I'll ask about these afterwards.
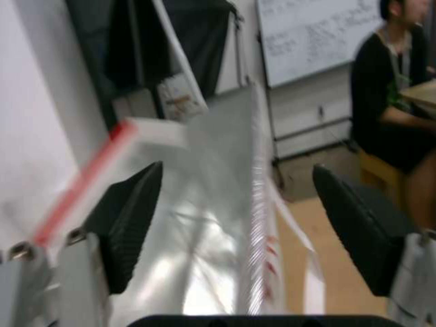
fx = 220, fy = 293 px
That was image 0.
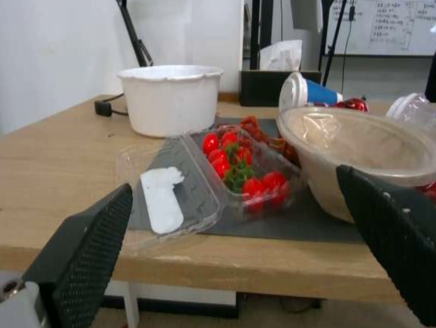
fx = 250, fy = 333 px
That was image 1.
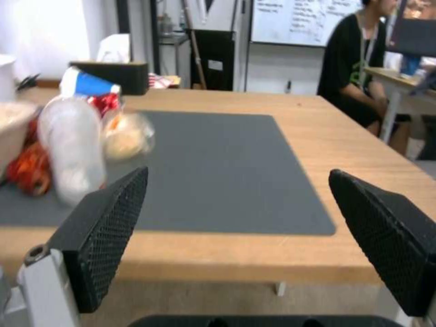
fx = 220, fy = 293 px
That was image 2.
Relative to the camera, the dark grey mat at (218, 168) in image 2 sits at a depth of 395 mm.
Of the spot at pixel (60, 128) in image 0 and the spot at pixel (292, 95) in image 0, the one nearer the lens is the spot at pixel (60, 128) in image 0.
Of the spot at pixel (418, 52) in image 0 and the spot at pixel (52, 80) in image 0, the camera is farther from the spot at pixel (418, 52) in image 0.
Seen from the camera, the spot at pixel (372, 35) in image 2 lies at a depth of 1573 mm.
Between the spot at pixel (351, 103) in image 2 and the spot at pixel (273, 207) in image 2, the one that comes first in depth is the spot at pixel (273, 207) in image 2.
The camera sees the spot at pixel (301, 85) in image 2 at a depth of 2995 mm.
